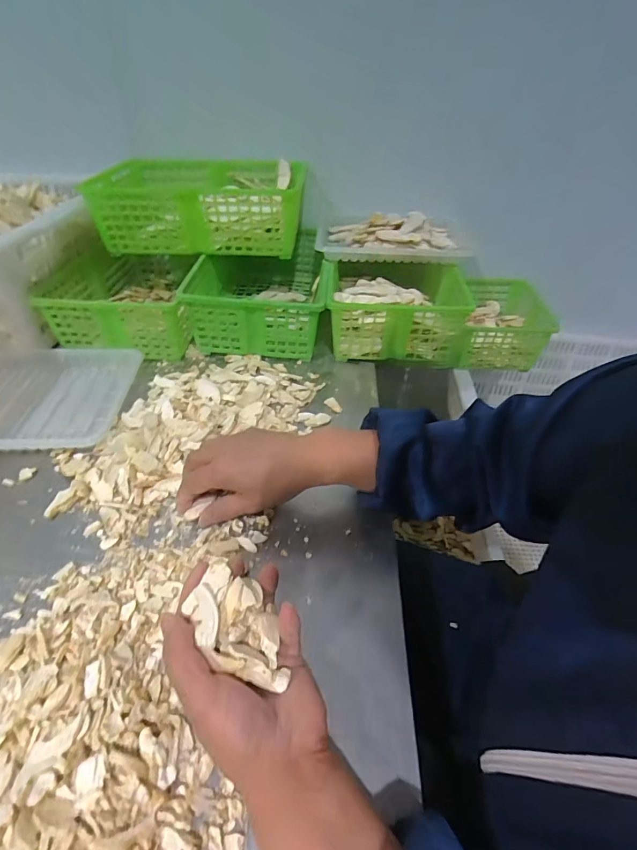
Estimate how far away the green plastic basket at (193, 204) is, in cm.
73.8
